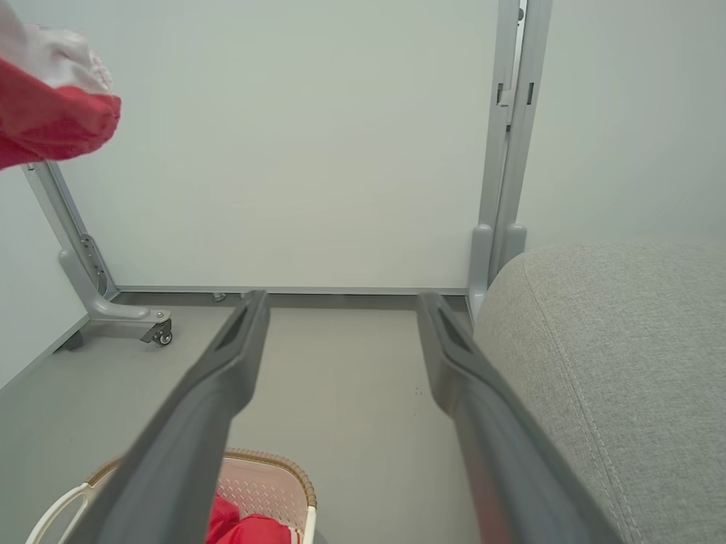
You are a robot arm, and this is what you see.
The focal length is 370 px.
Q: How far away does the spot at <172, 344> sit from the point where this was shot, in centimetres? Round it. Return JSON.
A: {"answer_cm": 87}
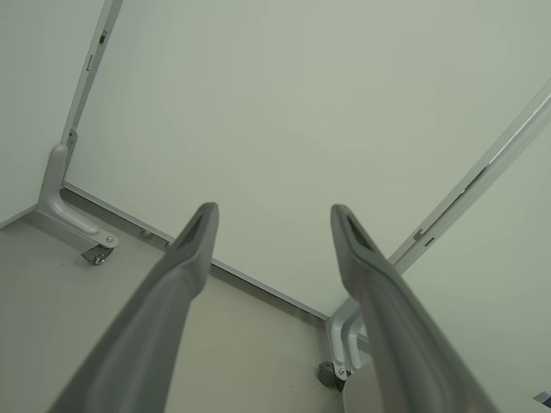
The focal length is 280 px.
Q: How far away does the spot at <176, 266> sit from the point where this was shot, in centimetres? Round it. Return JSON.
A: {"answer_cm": 8}
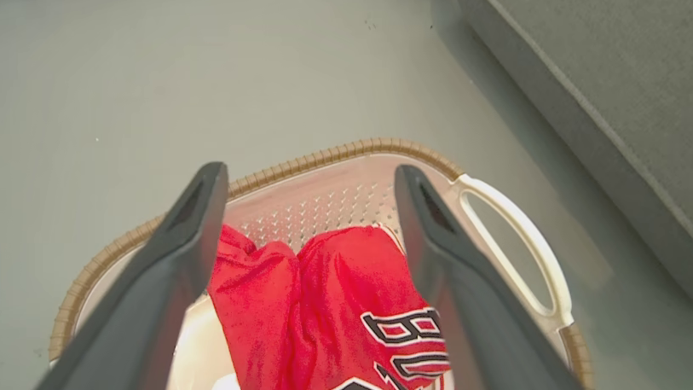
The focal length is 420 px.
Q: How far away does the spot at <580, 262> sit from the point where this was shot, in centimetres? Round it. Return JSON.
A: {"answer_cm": 48}
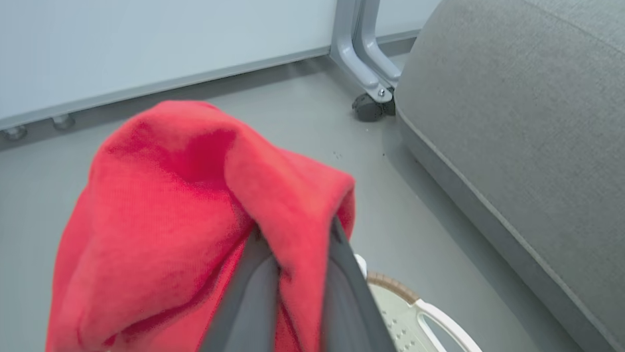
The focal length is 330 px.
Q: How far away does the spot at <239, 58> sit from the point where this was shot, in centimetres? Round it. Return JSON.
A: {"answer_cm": 65}
